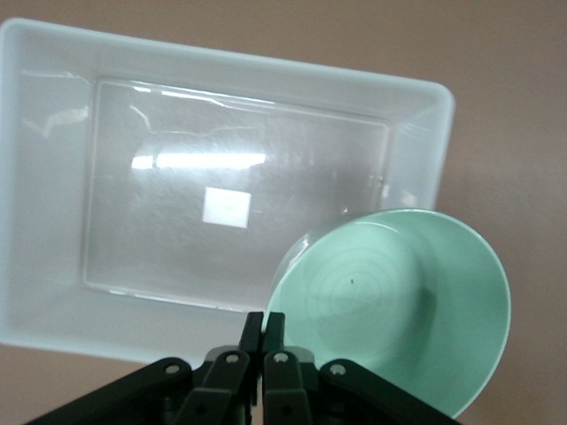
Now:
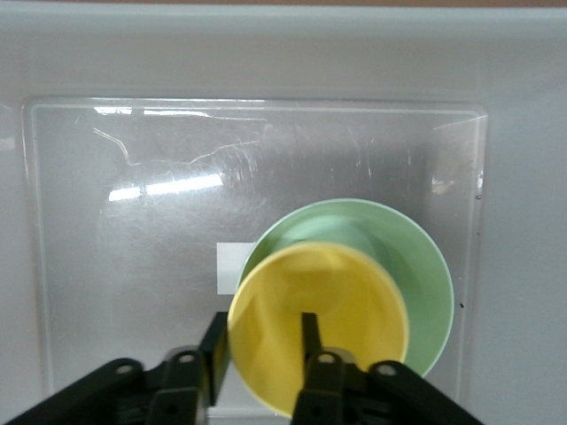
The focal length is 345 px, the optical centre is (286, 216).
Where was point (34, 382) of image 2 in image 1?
[74, 262]
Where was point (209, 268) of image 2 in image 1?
[199, 204]
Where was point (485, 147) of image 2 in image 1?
[390, 151]
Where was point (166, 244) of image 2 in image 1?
[173, 184]
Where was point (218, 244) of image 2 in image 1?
[207, 189]
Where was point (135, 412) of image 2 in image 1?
on the gripper
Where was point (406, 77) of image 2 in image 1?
[333, 99]
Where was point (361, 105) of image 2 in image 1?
[312, 112]
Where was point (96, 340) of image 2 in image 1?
[117, 241]
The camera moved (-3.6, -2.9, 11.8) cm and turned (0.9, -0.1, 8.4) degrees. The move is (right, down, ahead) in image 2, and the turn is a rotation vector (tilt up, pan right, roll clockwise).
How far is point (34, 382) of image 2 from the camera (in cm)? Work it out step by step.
Same point in image 1: (74, 262)
Lens distortion: small
Corrected for the turn = (74, 262) rotated by (-0.9, 0.1, -8.4) degrees = (84, 298)
Parallax in y = 298 - 382 = -84 px
Pixels from centre = 298 - 216 = 82 px
Depth = (focal length * move down - pixels from centre * move ahead) / parallax = (345 * (-2.9) - 82 * 11.8) / (-84) = (-1000.5 - 967.6) / (-84) = -1968.1 / (-84) = 23.4 cm
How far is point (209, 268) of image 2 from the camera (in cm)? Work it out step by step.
Same point in image 1: (199, 204)
Lens distortion: small
Corrected for the turn = (199, 204) rotated by (-0.9, 0.1, -8.4) degrees = (199, 222)
Parallax in y = 222 - 268 = -46 px
Pixels from centre = 222 - 216 = 6 px
Depth = (focal length * move down - pixels from centre * move ahead) / parallax = (345 * (-2.9) - 6 * 11.8) / (-46) = (-1000.5 - 70.8) / (-46) = -1071.3 / (-46) = 23.3 cm
